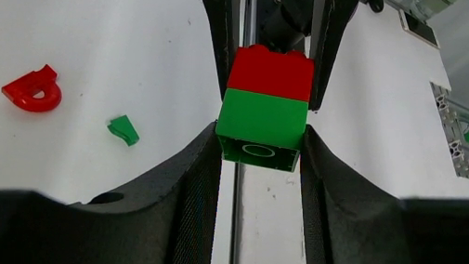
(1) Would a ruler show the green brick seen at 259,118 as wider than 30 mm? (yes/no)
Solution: No
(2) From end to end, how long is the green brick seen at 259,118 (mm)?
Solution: 31
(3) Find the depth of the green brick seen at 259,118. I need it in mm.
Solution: 134
